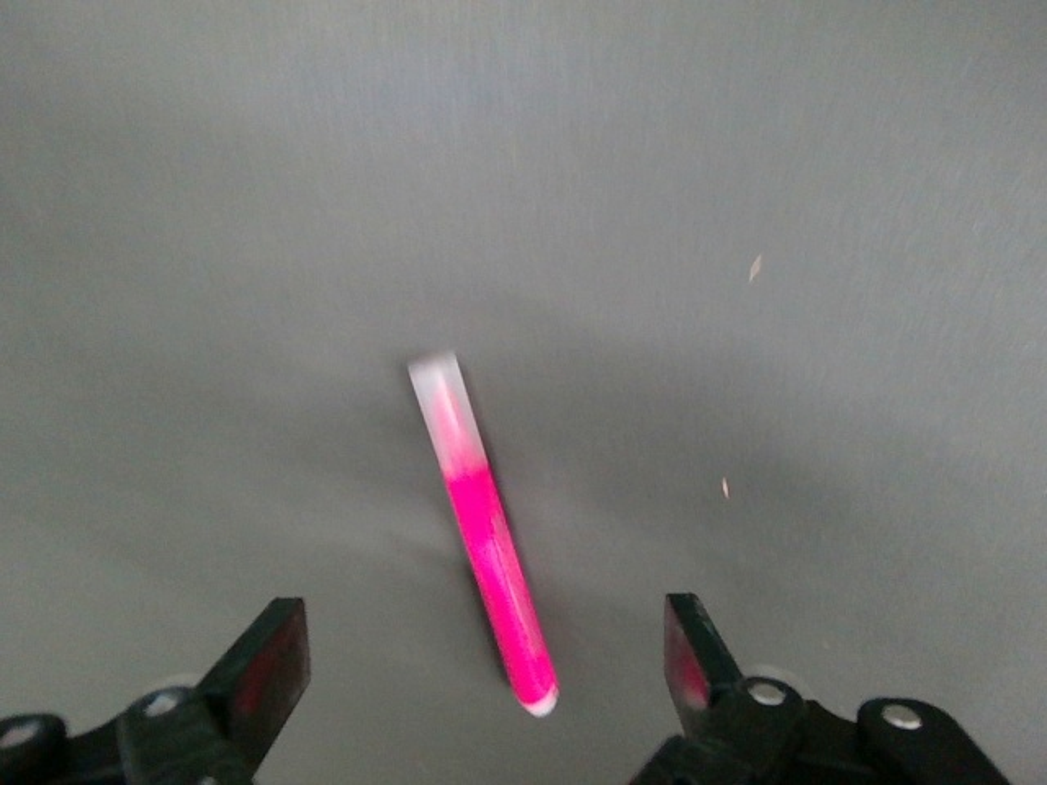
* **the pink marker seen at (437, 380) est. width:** 1.5 centimeters
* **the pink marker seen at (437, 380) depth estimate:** 20.0 centimeters
